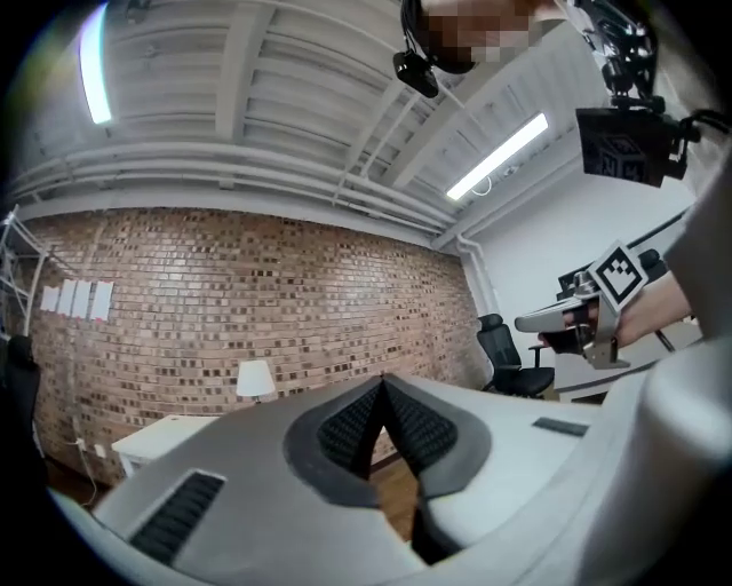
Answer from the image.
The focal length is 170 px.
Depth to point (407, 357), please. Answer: Estimated at 5.2 feet.
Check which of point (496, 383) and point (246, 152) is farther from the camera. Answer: Point (496, 383) is deeper.
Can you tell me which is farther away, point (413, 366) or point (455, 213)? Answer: It would be point (455, 213).
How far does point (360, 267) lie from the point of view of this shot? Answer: Its depth is about 5.5 feet.
